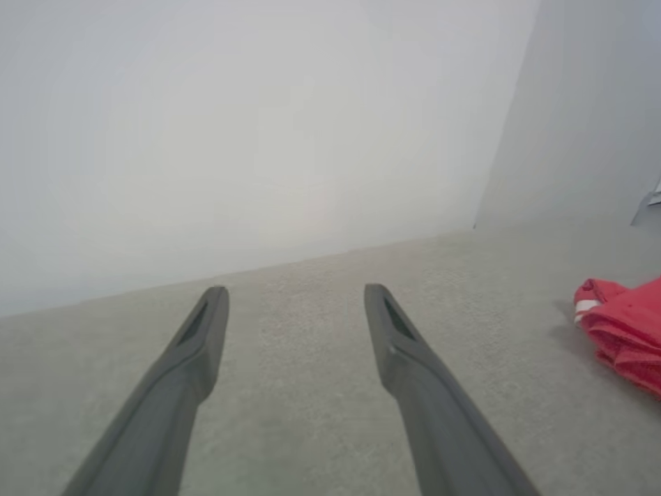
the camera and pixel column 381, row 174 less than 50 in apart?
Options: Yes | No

Yes

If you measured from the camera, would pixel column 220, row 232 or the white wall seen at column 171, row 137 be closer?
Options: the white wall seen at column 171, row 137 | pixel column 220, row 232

the white wall seen at column 171, row 137

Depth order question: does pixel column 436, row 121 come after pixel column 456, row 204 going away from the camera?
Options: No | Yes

No

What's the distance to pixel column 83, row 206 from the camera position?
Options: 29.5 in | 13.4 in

13.4 in

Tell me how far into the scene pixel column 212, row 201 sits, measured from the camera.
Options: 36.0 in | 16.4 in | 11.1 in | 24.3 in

16.4 in

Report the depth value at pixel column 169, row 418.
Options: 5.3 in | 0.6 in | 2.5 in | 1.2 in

2.5 in

